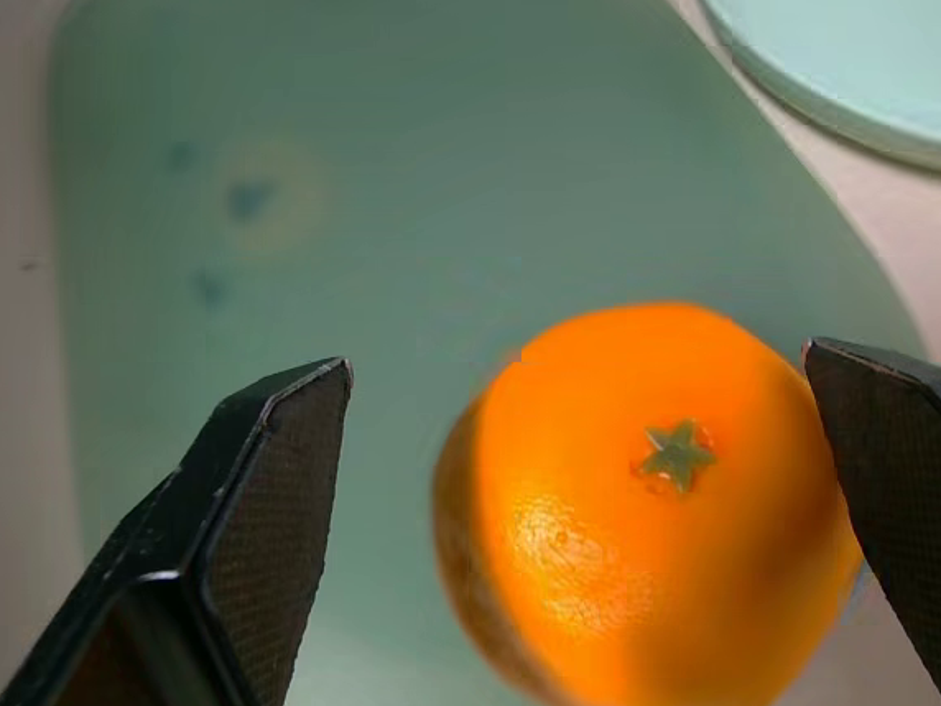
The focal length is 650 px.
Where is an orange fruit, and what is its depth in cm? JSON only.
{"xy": [650, 557], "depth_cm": 8.8}
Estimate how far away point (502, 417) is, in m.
0.105
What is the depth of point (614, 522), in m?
0.091
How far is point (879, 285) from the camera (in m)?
0.171
